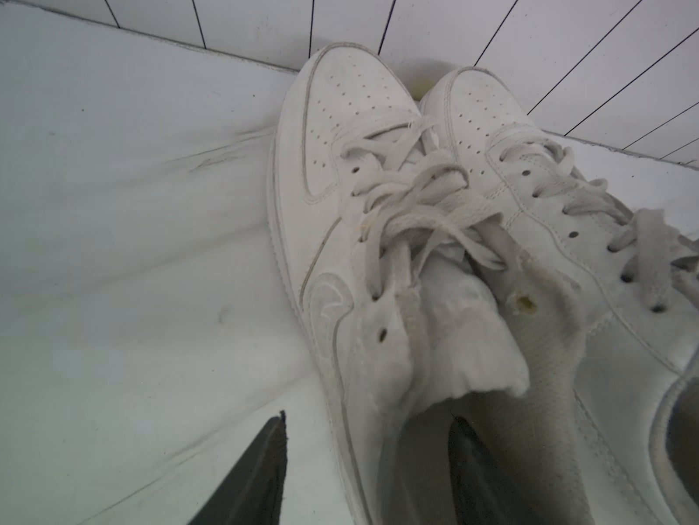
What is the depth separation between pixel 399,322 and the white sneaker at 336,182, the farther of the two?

57 millimeters

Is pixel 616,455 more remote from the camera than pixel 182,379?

no

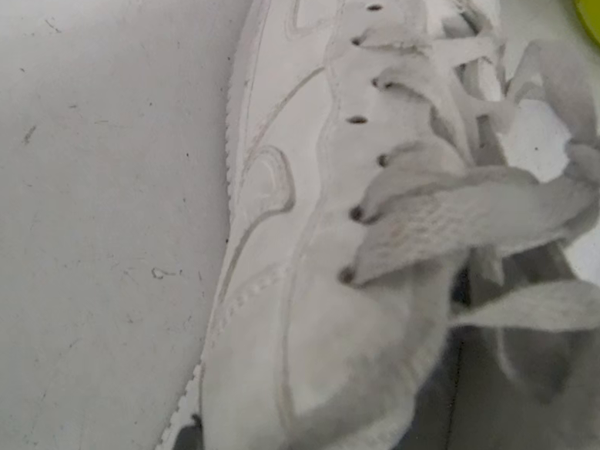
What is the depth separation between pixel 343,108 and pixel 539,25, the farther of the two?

170 millimeters

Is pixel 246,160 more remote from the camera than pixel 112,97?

no

